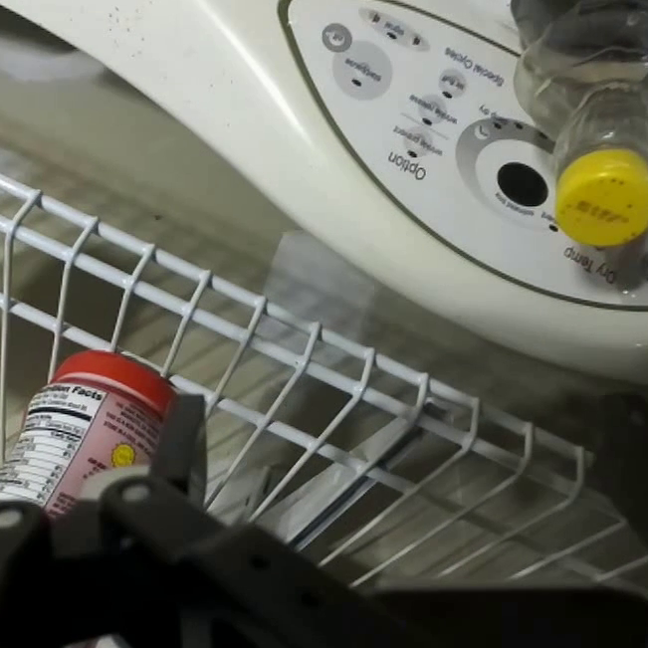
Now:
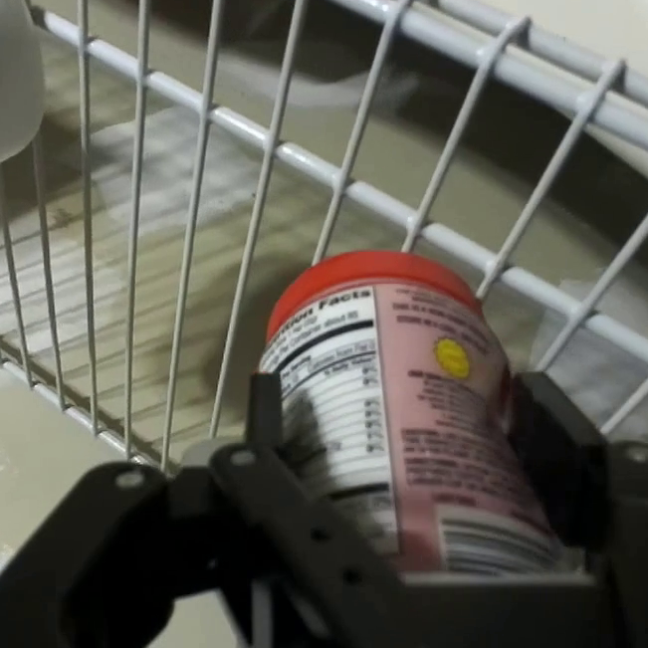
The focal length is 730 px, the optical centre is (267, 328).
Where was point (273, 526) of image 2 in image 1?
on the gripper
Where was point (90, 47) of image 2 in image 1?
out of view
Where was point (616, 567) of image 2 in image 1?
on the gripper
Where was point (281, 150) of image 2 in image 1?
[14, 310]
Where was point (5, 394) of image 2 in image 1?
out of view
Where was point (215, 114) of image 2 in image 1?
out of view
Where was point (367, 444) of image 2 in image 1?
hidden
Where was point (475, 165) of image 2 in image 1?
hidden
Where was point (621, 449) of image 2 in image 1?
on the gripper
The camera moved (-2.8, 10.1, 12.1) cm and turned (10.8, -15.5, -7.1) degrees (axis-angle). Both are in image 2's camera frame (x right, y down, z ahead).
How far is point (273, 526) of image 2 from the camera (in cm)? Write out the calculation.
In image 1: it moves with the camera, so can't triangulate
Depth: about 9.8 cm
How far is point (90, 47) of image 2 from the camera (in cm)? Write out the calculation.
In image 1: out of view, so can't triangulate
Depth: about 24.0 cm
